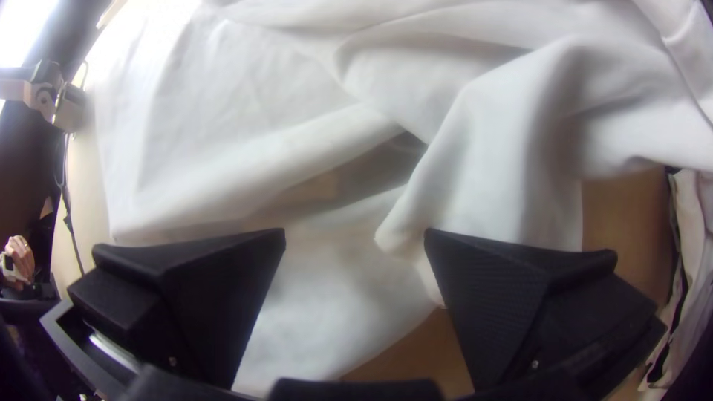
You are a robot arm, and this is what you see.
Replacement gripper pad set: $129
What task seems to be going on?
It looks like handling a piece of fabric, perhaps to fold or straighten it.
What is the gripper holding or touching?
It doesn't appear to be gripping anything, though its jaws are just over a white cloth.
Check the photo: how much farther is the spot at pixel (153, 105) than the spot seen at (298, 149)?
It's 4.9 cm farther away.
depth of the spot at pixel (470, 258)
The depth is 7.1 cm.
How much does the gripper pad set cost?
$129
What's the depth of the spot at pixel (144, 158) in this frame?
Around 17.4 cm.
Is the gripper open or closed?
Open
